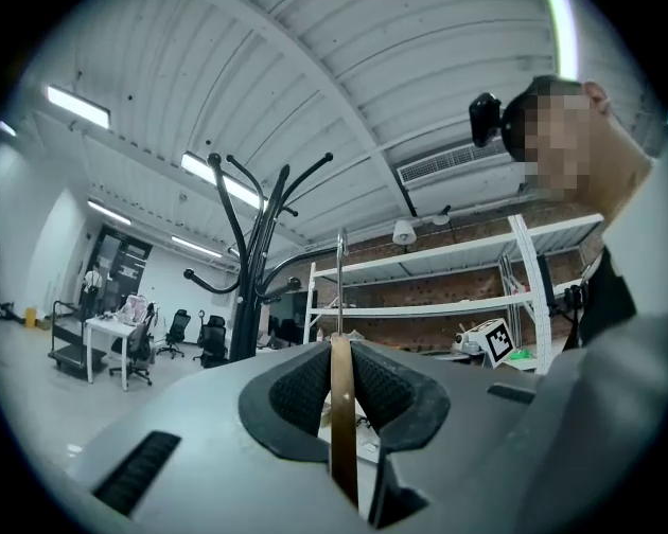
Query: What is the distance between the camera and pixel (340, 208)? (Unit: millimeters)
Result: 2252 millimeters
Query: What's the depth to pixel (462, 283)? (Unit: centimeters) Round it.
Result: 139 centimeters
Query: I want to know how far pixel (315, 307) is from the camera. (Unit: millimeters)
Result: 1860 millimeters
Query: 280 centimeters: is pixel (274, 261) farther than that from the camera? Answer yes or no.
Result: Yes
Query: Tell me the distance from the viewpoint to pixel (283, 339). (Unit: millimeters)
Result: 2277 millimeters
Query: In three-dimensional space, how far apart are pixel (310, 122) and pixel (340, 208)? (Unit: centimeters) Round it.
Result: 124 centimeters
